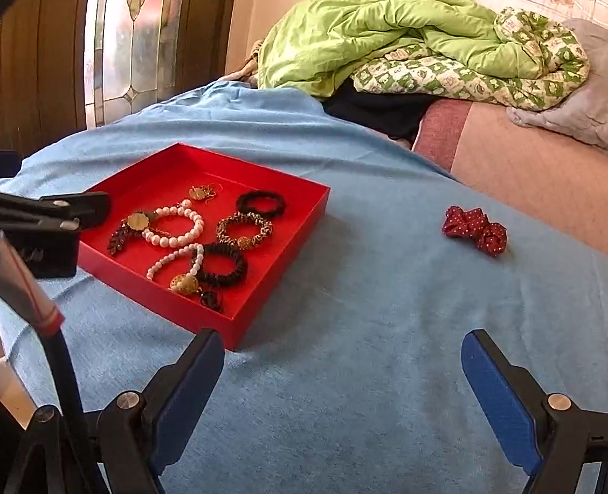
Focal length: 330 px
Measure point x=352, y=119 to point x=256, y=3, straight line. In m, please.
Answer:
About 0.819 m.
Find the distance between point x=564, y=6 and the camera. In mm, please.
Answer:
Estimated at 496 mm.
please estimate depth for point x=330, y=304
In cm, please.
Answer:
Looks like 28.8 cm.
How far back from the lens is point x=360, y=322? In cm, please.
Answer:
The camera is 27.5 cm from point x=360, y=322.
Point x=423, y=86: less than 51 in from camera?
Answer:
Yes.
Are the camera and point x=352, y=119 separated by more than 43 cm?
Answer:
Yes.
